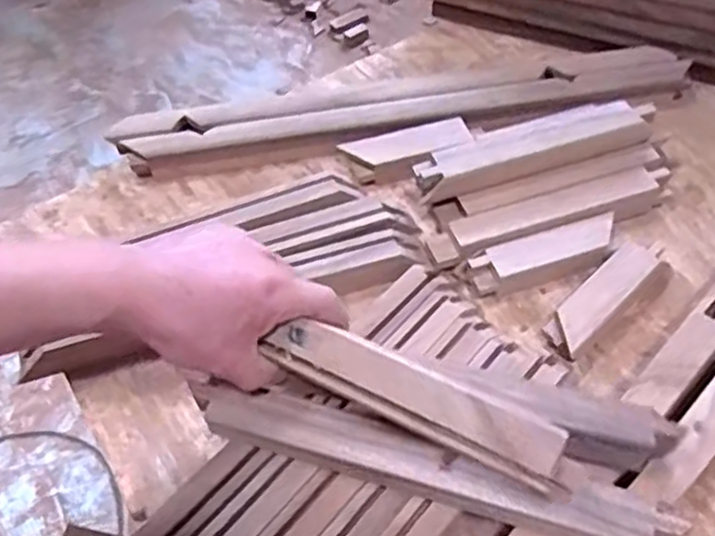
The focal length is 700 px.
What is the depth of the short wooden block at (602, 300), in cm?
55.6
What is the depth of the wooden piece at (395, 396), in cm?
40.5
